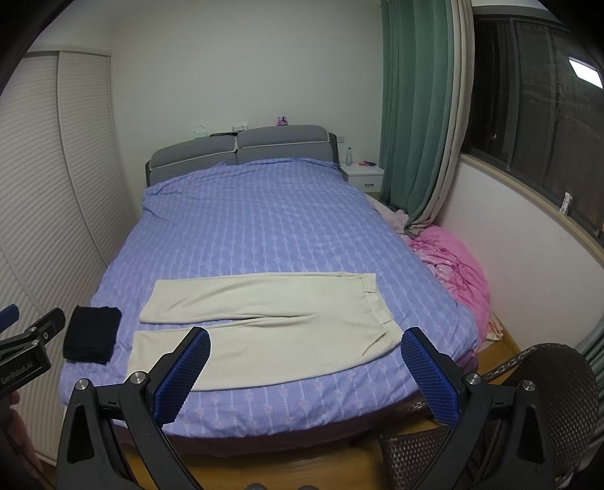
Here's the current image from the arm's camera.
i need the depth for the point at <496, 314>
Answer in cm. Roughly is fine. About 116 centimeters.
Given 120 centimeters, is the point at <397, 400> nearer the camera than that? Yes.
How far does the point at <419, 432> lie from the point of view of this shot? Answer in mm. About 488 millimeters.
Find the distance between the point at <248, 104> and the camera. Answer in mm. About 1795 millimeters.
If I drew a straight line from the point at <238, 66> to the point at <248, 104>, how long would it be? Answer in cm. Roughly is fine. About 43 centimeters.
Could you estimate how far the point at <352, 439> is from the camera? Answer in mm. About 758 millimeters.
